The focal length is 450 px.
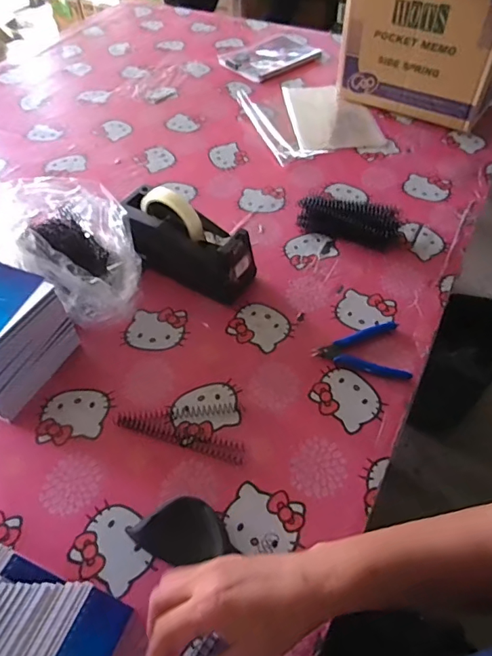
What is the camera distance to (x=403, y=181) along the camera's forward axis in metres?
0.820

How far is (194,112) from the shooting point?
0.989m

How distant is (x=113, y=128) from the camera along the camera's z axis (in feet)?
3.140

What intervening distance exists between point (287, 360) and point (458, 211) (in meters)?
0.421

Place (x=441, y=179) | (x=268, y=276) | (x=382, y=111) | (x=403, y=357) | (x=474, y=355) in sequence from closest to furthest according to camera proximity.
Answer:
1. (x=403, y=357)
2. (x=268, y=276)
3. (x=441, y=179)
4. (x=382, y=111)
5. (x=474, y=355)

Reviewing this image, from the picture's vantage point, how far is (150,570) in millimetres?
448

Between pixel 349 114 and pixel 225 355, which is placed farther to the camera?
pixel 349 114

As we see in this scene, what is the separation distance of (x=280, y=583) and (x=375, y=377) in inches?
12.88

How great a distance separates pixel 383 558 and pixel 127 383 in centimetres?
36.6

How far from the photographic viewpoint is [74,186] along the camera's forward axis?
2.106 ft

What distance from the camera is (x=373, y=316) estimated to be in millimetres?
632

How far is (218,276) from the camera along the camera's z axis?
63.6 centimetres

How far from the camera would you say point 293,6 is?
6.671 ft

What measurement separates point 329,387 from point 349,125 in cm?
67.7

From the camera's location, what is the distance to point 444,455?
136.5 cm

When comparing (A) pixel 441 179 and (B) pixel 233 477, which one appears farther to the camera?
(A) pixel 441 179

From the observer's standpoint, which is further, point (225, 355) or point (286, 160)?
point (286, 160)

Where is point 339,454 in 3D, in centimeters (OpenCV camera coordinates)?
(10.7, 14.4, 51.9)

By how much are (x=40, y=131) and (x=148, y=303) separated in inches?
22.43

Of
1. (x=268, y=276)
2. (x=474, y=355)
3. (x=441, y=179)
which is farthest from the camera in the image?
(x=474, y=355)

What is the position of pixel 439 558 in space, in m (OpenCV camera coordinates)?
(0.141, 0.168, 0.332)

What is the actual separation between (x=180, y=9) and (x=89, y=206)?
3.531 ft

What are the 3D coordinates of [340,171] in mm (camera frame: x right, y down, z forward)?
(175, -290, 841)
